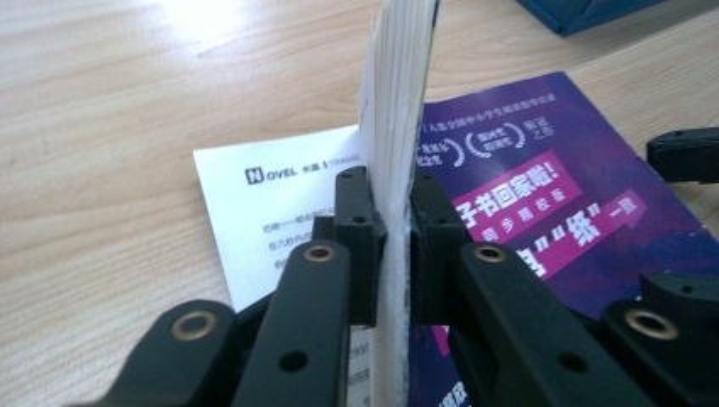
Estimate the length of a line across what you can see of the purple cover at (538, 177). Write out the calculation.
Actual span: about 10.2 cm
Opposite edges: (464, 96), (636, 284)
Span in the image = sqrt((636 - 464)^2 + (284 - 96)^2) = 255 px
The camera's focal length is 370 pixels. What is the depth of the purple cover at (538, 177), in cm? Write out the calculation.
Depth = focal length * actual span / span in the image = 370 * 10.2 / 255 = 14.8 cm
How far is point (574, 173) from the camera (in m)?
0.156
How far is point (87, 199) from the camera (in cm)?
13.3
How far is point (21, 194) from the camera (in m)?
0.131
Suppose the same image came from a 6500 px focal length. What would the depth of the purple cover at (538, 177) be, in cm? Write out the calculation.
Depth = focal length * actual span / span in the image = 6500 * 10.2 / 255 = 260.0 cm
